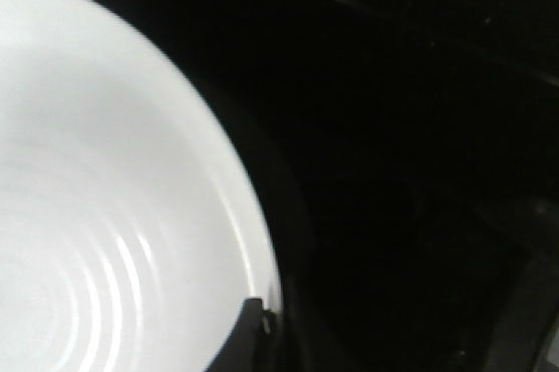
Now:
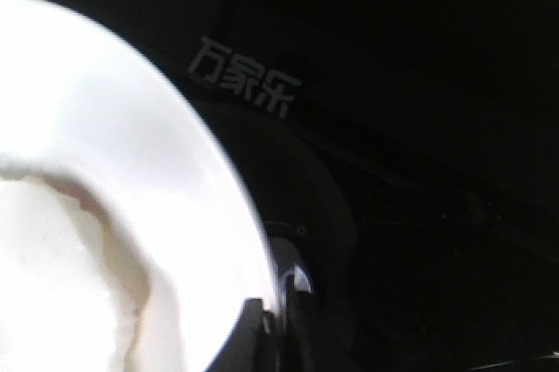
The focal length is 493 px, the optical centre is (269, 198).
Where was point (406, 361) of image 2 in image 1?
out of view
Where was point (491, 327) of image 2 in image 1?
out of view
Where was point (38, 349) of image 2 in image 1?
out of view
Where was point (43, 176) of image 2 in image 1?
out of view
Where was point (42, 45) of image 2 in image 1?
out of view
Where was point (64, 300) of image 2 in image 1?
out of view
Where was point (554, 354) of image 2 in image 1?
out of view
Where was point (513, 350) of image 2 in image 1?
out of view
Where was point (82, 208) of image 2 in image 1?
out of view
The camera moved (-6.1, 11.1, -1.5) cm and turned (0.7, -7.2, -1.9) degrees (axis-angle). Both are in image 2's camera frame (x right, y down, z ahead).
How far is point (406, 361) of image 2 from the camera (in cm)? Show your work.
Same point in image 1: out of view, so can't triangulate
Depth by eye: about 16.7 cm
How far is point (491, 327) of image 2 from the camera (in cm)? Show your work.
Same point in image 1: out of view, so can't triangulate
Depth by eye: about 15.9 cm
